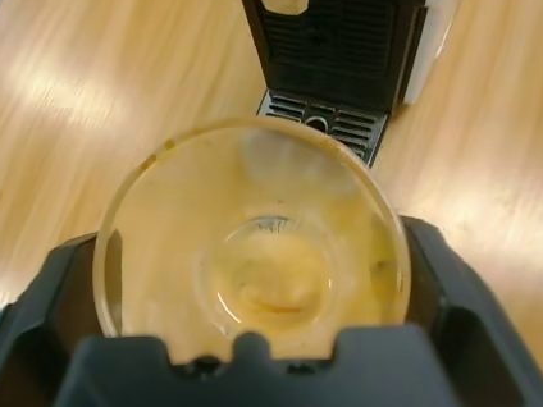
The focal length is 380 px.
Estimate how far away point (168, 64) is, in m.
0.32
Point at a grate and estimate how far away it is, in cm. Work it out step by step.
Position in the image: (359, 128)
Opposite edges: (264, 99), (379, 140)
Apparent size = √((379 - 264)² + (140 - 99)²) = 122 px
Actual size ≈ 8.3 cm
Depth = focal length · actual size / apparent size = 380 · 8.3 / 122 = 25.9 cm
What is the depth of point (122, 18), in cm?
33.9
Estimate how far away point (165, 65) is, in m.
0.32
